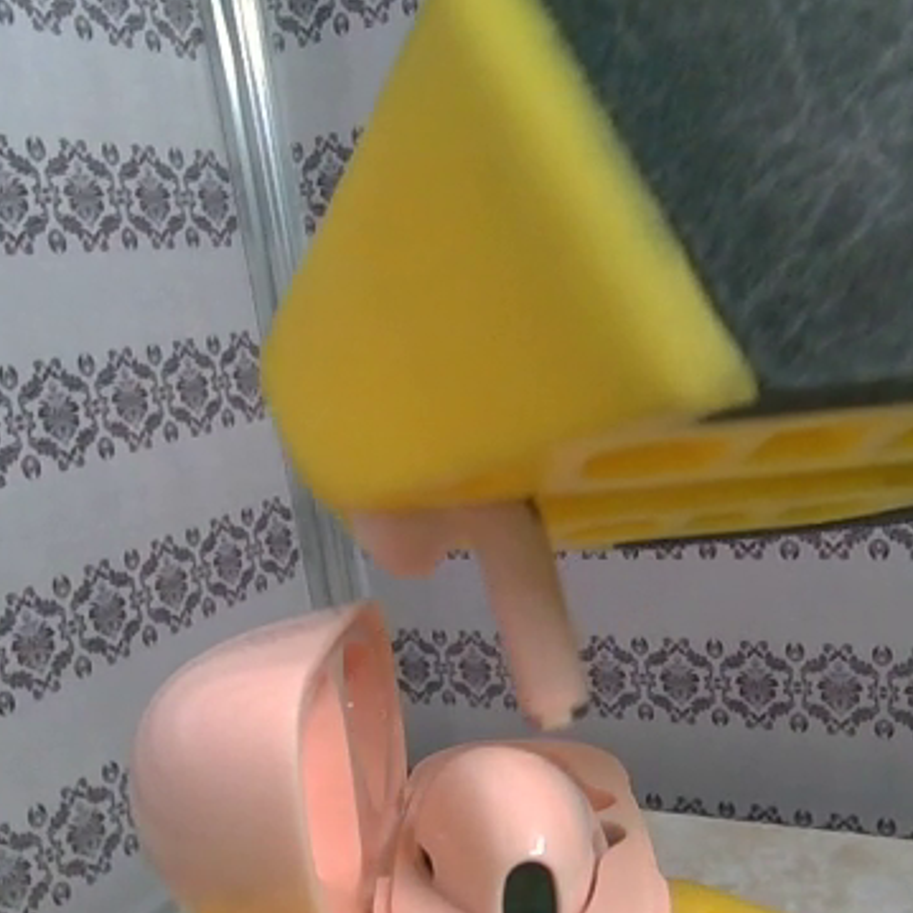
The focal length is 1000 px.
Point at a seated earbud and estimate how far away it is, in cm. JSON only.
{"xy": [504, 837], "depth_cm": 6.6}
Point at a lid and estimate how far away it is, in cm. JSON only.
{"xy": [268, 774], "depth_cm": 6.3}
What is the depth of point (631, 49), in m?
0.060
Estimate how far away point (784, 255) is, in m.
0.059
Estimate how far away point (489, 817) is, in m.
0.067
